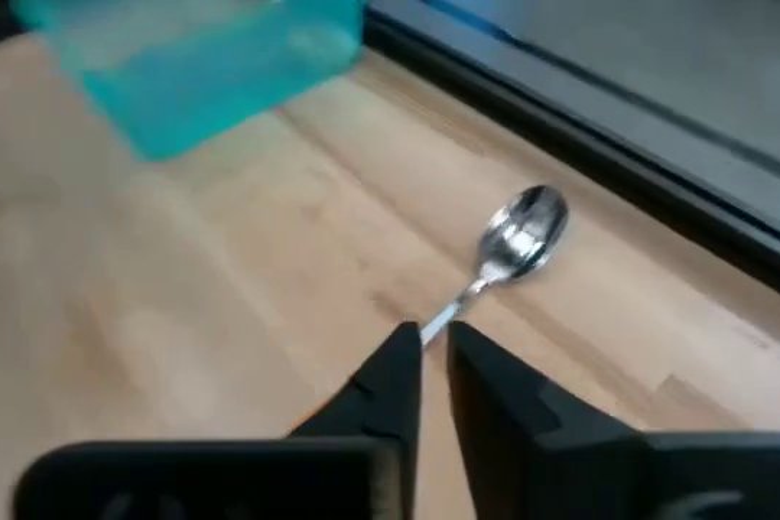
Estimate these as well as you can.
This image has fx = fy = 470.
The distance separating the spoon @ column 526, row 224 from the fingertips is 14 centimetres.
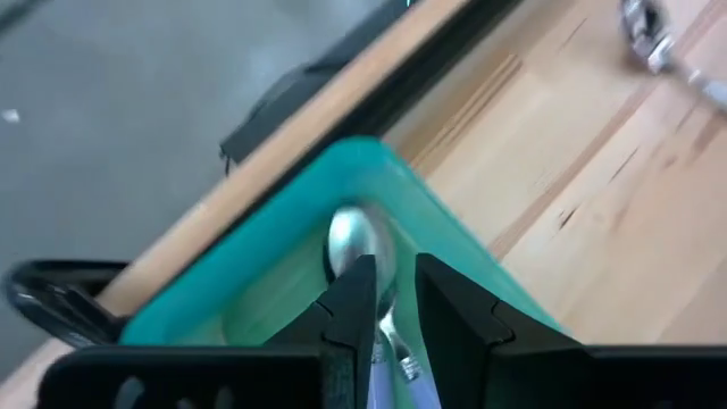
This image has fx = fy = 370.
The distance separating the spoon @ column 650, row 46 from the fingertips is 22 centimetres.
